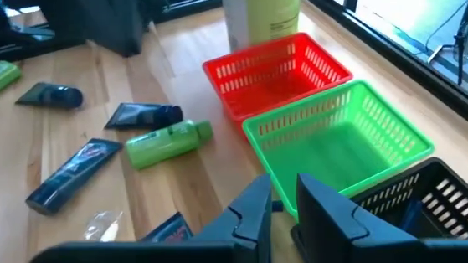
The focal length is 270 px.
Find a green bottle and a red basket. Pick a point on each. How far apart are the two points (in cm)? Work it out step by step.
Green bottle: pixel (177, 139), depth ≈ 30.7 cm
Red basket: pixel (274, 73), depth ≈ 39.1 cm
Gap across the image ≈ 14.7 cm
Depth gap = 39.1 - 30.7 = 8.4 cm
Total distance = √(gap across the image² + depth gap²) = √(14.7² + 8.4²) = 16.9 cm
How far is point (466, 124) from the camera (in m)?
0.331
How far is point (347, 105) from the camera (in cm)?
32.3
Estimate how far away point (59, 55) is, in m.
0.456
